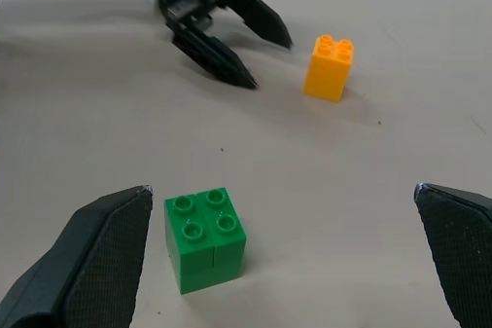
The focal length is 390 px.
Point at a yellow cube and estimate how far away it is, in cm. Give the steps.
Location: (332, 57)
Edges: (322, 98), (336, 42)
Apparent span = sqrt((336 - 322)^2 + (98 - 42)^2) = 58 px
Real span ≈ 4.4 cm
Depth = focal length * real span / apparent span = 390 * 4.4 / 58 = 29.6 cm
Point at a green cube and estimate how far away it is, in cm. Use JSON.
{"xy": [206, 237], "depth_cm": 15.8}
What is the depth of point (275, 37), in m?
0.346
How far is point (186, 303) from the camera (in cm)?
17.8
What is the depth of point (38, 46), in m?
0.307
